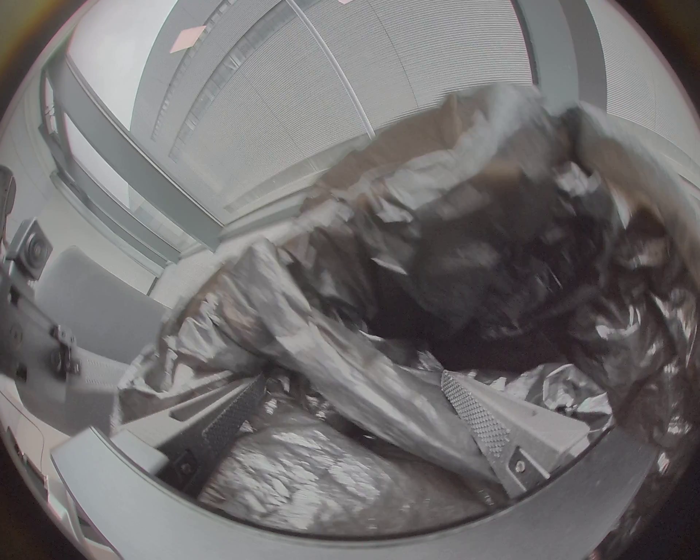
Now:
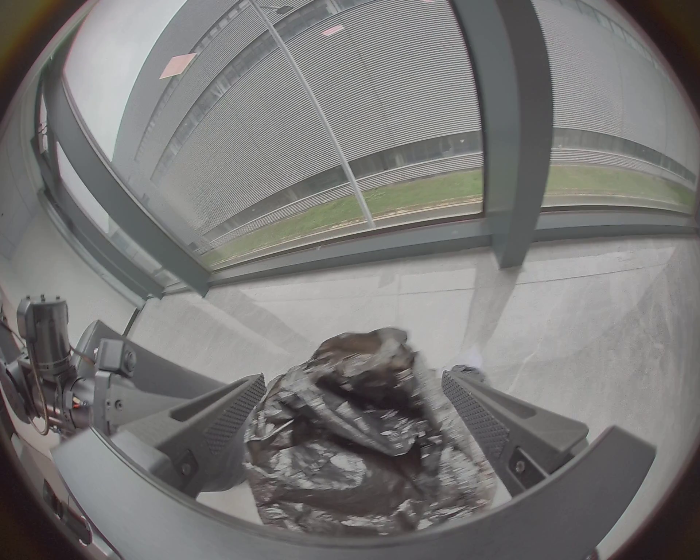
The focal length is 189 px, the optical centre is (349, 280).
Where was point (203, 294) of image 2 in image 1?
[215, 249]
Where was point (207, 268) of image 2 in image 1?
[221, 223]
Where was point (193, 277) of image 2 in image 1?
[206, 235]
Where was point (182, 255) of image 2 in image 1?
[191, 211]
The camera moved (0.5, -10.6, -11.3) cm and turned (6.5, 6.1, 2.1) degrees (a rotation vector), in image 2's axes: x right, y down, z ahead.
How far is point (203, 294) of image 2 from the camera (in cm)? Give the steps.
Match in image 1: (215, 249)
Lens distortion: too large to triangulate
Depth by eye ≈ 96.5 cm
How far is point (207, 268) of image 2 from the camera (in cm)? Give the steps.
Match in image 1: (221, 223)
Lens distortion: too large to triangulate
Depth by eye ≈ 96.9 cm
